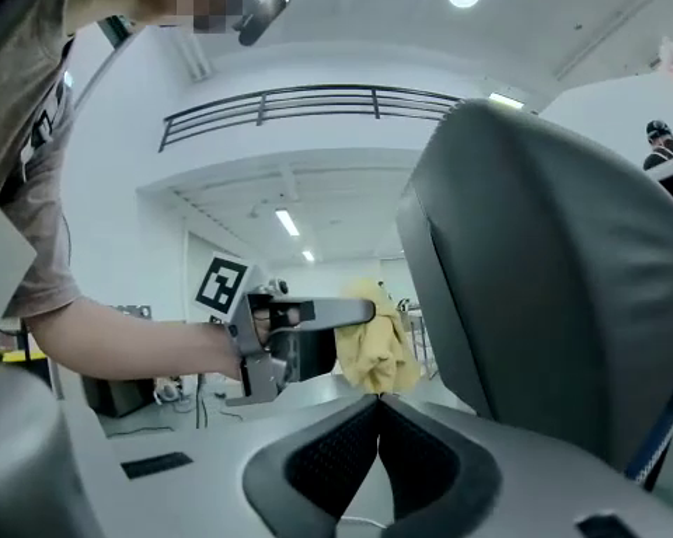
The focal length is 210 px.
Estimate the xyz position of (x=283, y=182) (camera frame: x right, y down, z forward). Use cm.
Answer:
(-86.0, -136.7, 333.1)

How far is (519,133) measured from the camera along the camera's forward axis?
101mm

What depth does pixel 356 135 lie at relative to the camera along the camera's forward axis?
90.14 inches

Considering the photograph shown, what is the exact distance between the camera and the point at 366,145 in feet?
7.440

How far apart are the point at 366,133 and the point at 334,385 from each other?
8.857 ft

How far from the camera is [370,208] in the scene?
4.335 meters

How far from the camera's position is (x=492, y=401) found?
0.681 ft

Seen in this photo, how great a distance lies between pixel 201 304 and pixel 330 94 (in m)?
3.482

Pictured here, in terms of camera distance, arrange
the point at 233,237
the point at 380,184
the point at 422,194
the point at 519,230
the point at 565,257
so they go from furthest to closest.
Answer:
1. the point at 233,237
2. the point at 380,184
3. the point at 422,194
4. the point at 519,230
5. the point at 565,257

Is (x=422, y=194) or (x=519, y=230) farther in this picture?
(x=422, y=194)

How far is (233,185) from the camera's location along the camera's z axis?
3.254m

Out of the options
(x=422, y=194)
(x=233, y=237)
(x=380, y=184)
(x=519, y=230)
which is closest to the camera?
(x=519, y=230)

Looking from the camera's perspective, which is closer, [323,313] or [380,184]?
[323,313]

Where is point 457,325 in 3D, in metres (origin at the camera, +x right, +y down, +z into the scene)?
(0.175, 0.083, 0.268)

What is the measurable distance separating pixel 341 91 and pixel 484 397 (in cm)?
366.5

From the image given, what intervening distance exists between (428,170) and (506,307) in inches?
7.08

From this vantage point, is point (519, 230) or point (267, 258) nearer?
point (519, 230)

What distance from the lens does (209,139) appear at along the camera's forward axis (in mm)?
2385

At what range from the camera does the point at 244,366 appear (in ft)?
0.707

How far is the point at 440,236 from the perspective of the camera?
0.246m

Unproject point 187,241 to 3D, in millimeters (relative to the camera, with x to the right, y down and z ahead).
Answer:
(-2678, -515, 3555)

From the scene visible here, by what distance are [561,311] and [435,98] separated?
396.8cm

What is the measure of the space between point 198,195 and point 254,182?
1.043 m
